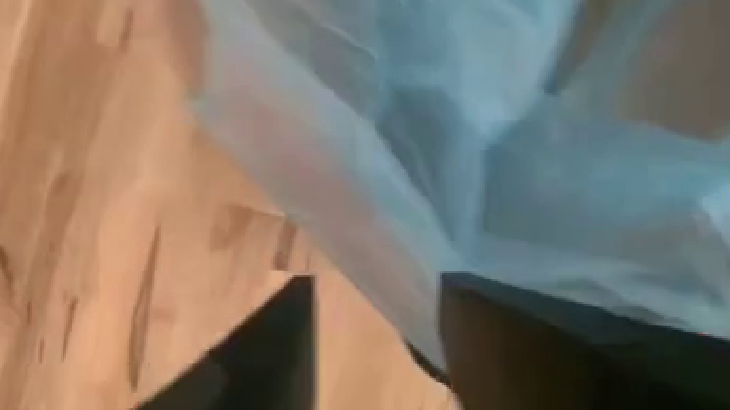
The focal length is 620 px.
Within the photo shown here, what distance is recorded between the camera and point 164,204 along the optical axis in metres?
0.353

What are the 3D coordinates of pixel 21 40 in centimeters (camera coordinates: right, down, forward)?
(-19.5, -9.3, 33.1)

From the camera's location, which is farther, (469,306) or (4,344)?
(4,344)

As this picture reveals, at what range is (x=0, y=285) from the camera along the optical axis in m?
0.336

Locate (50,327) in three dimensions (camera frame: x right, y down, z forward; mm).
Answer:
(-183, 71, 343)

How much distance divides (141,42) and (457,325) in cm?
31.3

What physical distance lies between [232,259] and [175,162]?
6.7 centimetres

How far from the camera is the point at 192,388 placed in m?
0.067

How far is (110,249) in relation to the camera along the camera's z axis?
0.348 metres

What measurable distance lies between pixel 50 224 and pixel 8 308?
0.053 m

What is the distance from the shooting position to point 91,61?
13.38 inches

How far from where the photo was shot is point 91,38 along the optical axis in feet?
1.112

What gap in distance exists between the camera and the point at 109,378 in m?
0.352

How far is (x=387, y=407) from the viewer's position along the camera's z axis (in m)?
0.389

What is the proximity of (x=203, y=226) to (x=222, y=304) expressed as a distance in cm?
4.8

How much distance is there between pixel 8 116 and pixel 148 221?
0.098m

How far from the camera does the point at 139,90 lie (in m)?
0.346

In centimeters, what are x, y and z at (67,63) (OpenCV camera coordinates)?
(-17.1, -8.1, 33.7)

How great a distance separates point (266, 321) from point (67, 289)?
305 mm
